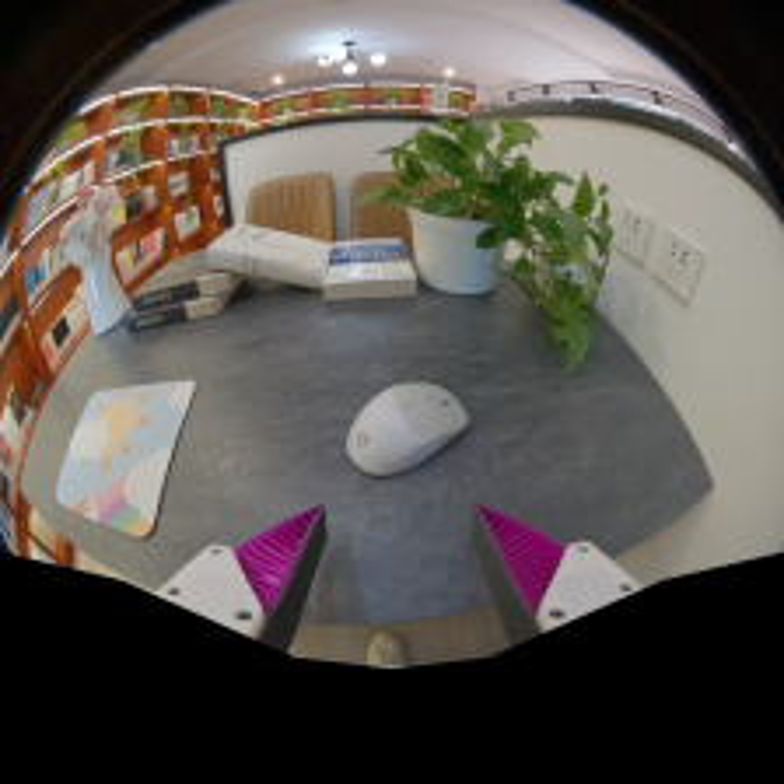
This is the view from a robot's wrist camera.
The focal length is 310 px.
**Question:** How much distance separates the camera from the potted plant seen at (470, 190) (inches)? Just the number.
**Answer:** 12.0

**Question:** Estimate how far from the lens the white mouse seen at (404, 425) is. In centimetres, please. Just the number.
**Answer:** 23.4

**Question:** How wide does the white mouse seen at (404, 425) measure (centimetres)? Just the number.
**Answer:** 5.9

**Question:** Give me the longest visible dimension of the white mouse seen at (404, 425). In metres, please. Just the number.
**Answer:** 0.096

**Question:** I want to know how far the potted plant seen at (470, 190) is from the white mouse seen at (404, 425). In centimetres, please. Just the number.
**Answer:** 29.2

